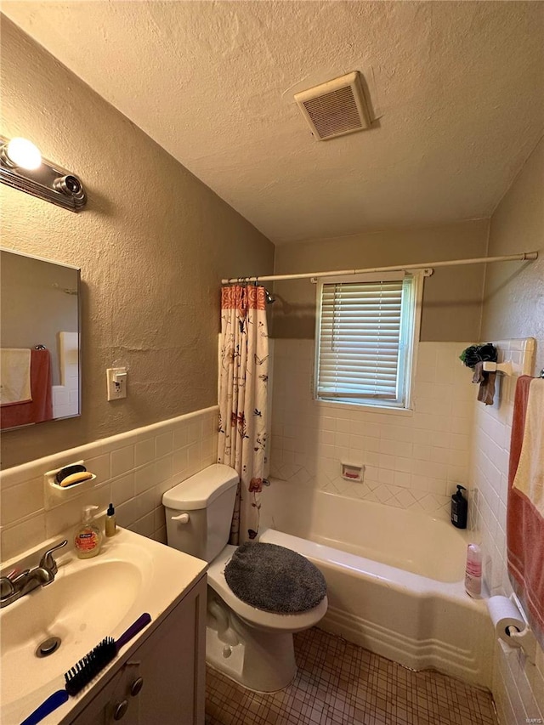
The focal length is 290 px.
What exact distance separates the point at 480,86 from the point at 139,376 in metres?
1.57

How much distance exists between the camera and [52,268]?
90cm

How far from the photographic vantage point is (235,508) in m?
1.71

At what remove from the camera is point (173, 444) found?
4.63 ft

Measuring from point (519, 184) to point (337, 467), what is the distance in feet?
6.46

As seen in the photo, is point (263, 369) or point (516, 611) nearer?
point (516, 611)

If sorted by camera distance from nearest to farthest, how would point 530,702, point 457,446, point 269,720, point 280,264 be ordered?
point 530,702, point 269,720, point 457,446, point 280,264

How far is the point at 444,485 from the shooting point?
1.98m

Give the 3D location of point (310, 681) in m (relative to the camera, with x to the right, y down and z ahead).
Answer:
(0.18, 1.46, 1.34)

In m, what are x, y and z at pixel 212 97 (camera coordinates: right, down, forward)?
(-0.21, -0.91, 1.01)

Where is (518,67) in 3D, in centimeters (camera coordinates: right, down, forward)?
(73, -87, 86)

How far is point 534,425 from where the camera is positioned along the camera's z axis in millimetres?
870

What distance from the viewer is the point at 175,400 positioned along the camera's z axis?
4.73ft

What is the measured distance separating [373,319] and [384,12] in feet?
5.24

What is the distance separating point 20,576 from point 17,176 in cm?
109

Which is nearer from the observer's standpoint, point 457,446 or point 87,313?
point 87,313

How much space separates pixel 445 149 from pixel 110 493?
1930 millimetres

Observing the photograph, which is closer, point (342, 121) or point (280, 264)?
point (342, 121)

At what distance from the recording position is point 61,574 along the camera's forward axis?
2.86 feet

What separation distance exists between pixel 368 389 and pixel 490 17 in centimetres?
181

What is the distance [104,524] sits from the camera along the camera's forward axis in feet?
3.47

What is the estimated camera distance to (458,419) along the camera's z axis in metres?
1.93

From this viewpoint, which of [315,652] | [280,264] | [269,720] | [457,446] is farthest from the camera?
[280,264]
